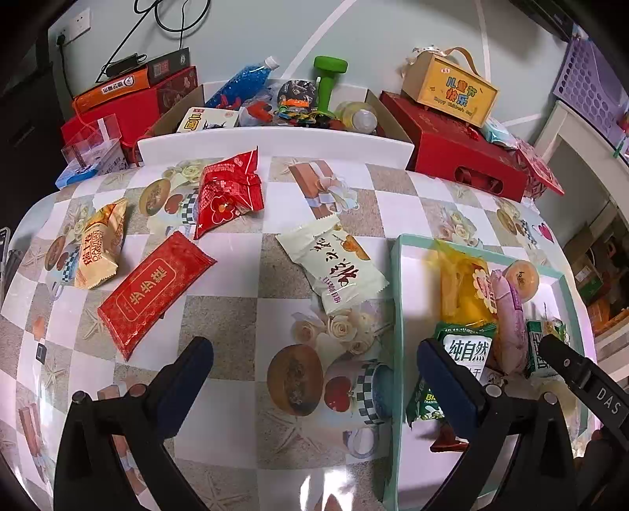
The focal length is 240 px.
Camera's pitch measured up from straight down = 35 deg
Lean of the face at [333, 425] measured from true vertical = 90 deg
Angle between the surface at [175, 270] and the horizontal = 6 deg
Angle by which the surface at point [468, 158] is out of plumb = 23 deg
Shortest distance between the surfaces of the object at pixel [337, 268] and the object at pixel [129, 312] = 5.8 cm
